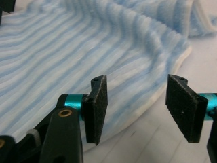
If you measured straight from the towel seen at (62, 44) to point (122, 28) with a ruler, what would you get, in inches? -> 3.1
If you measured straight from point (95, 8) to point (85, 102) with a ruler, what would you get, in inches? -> 6.8
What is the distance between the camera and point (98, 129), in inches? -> 3.1
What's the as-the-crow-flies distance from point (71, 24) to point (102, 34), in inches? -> 2.1
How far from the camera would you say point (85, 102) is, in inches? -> 2.9
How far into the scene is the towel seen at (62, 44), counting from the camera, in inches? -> 7.6
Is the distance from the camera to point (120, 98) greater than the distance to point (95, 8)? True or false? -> False
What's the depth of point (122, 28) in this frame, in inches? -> 7.3
